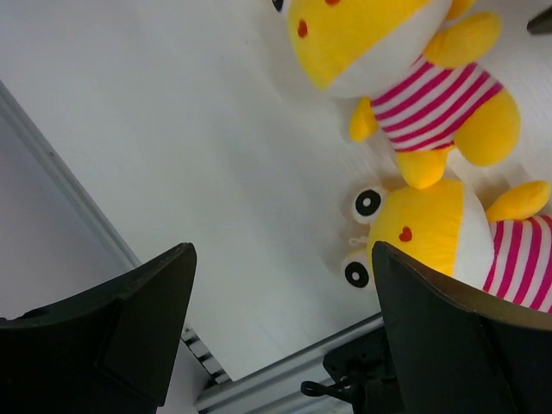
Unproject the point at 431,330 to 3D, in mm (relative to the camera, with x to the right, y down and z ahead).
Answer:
(40, 32, 88)

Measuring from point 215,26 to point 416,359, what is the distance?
0.332m

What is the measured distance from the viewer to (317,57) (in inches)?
8.59

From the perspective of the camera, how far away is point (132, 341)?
0.293 ft

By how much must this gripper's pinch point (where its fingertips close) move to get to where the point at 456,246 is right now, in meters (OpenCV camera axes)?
(0.128, 0.009, 0.095)

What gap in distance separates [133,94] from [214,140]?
10.6 centimetres

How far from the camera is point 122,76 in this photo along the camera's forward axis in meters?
0.365

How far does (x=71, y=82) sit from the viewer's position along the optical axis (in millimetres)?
383

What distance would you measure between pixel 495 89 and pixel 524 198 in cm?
9.2

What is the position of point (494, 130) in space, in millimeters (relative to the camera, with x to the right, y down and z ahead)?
(139, -50, 217)

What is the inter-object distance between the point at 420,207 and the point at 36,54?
447 millimetres

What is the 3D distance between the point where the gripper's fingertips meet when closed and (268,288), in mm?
249

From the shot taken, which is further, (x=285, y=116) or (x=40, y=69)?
(x=40, y=69)

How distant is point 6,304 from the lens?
1.151 ft

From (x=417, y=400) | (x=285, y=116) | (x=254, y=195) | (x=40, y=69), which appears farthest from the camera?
(x=40, y=69)

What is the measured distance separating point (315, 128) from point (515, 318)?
0.914ft

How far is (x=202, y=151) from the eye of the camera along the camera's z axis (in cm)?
36.3

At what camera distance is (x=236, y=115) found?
13.49 inches

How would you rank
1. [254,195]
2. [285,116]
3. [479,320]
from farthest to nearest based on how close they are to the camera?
[254,195]
[285,116]
[479,320]

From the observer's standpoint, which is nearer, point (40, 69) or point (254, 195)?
point (254, 195)

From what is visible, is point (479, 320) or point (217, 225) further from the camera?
point (217, 225)

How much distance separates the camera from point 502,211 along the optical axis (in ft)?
0.870

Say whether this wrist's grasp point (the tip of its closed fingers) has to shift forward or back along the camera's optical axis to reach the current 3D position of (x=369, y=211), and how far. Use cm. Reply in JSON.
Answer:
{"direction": "forward", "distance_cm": 14.4}

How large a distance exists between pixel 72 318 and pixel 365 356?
0.365 metres

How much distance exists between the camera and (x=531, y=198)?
254 mm

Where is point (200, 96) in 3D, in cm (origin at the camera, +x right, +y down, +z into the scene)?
(-8.3, -11.5, 34.7)

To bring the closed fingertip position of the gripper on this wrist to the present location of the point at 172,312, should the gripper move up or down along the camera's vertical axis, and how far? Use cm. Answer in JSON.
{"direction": "down", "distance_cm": 1.8}
